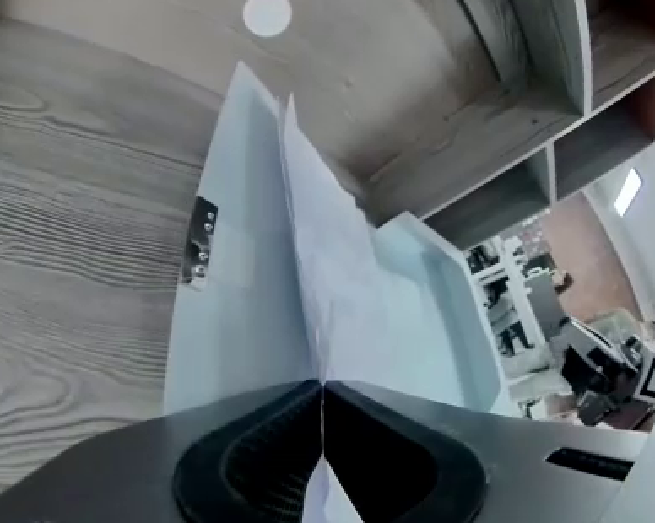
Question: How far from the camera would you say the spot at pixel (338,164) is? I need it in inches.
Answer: 15.6 in

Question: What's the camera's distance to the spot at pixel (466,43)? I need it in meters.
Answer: 0.244 m

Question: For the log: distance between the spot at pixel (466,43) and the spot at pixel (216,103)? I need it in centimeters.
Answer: 32.1 cm

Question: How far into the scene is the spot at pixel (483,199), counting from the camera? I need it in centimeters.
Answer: 53.5 cm

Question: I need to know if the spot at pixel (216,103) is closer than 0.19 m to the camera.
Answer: no

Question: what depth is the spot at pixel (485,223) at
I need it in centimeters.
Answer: 52.6 cm

